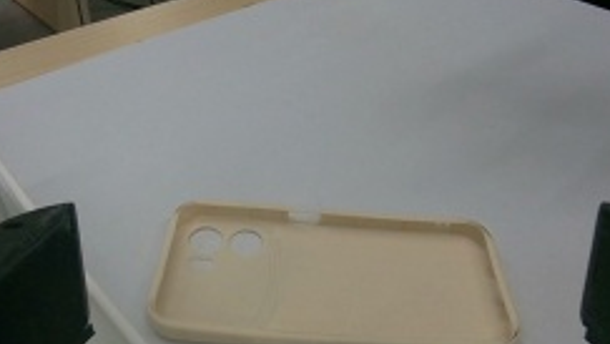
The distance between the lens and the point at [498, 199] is 33cm.
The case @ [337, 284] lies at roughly 26cm from the camera.
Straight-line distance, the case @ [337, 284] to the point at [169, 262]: 8cm.
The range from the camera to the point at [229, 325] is 24cm.
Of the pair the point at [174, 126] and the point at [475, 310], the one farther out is the point at [174, 126].
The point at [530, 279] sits 28cm from the camera.
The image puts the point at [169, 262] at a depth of 27cm.
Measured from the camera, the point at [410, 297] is 26cm away.
